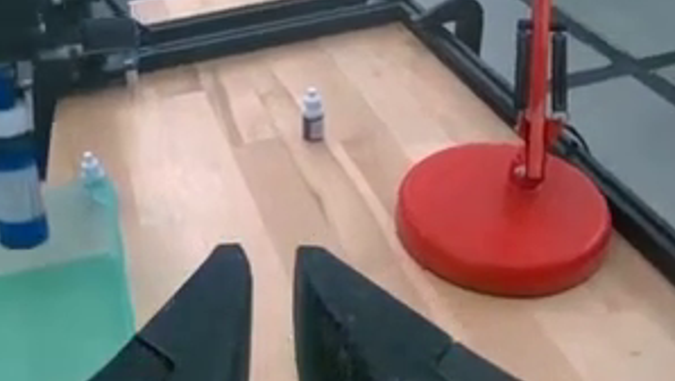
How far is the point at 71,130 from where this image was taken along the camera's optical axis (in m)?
0.682

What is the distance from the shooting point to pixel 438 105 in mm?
716

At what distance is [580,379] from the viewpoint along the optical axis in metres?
0.475

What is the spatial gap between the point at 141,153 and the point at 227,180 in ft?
0.301

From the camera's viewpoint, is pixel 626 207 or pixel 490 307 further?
pixel 626 207

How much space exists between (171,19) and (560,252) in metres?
0.518

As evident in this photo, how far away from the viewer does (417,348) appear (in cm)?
7.5

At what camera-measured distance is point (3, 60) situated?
39.0 centimetres

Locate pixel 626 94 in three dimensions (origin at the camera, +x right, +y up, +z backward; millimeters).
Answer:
(893, 308, -2523)

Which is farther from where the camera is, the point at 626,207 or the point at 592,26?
the point at 592,26

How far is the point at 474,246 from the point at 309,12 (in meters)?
0.422

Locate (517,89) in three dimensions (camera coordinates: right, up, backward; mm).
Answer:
(123, 72, -550)

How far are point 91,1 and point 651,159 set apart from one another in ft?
6.208

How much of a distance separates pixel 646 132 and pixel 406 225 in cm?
199.2

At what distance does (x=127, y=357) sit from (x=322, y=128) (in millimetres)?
605

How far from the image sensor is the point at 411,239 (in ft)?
1.801

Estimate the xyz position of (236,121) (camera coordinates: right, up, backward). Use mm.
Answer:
(-97, 66, -693)

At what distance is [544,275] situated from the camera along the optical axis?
0.517 meters

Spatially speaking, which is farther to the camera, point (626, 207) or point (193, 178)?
point (193, 178)

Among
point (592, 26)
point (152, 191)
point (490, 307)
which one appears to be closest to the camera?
point (490, 307)

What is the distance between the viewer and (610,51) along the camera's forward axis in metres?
2.739

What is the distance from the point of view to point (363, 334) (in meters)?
0.079

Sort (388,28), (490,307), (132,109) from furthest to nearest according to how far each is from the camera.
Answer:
(388,28) > (132,109) > (490,307)
